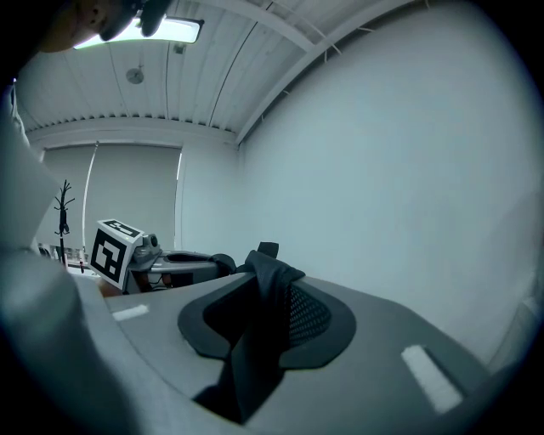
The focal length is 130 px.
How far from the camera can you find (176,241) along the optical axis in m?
1.713

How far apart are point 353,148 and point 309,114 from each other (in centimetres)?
61.3

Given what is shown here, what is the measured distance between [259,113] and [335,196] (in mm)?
1656

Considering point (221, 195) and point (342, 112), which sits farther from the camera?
point (221, 195)

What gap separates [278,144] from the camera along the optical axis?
140.9 centimetres

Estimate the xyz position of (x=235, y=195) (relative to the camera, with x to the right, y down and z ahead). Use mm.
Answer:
(-653, -346, 2267)

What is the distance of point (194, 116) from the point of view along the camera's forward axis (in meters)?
1.674

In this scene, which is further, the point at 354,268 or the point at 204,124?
the point at 204,124

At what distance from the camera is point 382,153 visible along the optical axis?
0.564 metres

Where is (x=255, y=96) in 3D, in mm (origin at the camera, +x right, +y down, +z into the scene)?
(-236, -1697, 1446)

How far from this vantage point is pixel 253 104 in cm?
159.1

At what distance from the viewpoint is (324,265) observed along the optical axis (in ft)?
2.903

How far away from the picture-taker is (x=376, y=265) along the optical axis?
58.7 cm

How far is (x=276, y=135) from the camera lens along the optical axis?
56.76 inches

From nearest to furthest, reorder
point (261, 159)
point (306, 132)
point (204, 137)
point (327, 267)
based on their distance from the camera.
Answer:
point (327, 267) < point (306, 132) < point (261, 159) < point (204, 137)

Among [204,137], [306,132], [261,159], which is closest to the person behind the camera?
[306,132]

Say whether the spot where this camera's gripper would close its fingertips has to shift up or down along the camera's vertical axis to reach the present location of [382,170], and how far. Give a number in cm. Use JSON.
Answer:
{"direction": "up", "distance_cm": 30.5}

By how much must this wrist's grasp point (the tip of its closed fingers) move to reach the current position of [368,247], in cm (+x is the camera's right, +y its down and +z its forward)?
(57.4, 14.0, 53.5)

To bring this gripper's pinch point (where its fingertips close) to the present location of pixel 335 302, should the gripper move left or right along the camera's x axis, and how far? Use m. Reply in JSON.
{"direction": "right", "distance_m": 0.045}

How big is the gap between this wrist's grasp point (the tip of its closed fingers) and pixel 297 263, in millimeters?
1103

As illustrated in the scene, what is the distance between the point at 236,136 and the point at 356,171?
2.435 metres

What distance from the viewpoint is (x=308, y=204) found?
1.034 meters

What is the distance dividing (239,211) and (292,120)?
1658 mm

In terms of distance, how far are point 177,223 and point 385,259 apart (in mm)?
2431

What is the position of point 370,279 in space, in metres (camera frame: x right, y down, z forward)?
(0.585, 0.388, 0.608)

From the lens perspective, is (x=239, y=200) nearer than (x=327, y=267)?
No

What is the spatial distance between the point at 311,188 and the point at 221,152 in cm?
200.7
